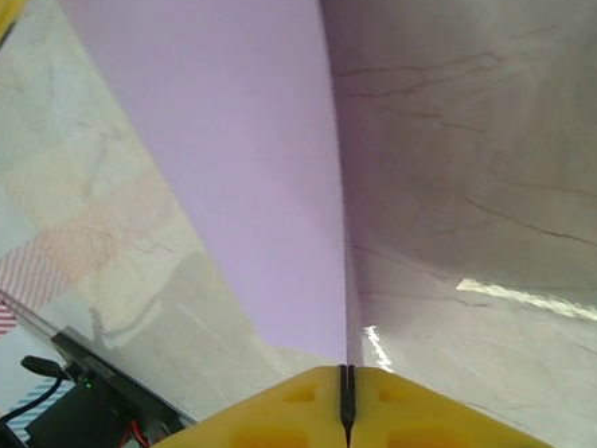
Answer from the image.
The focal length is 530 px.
Let me know the depth of the sheet at column 214, row 115. [inches]
=> approximately 4.9 inches
What's the spatial distance between the sheet at column 214, row 115 and the point at column 50, row 440 (inches)?
=> approximately 14.3 inches
Report the depth value at the point at column 36, row 154. [inches]
=> approximately 9.4 inches
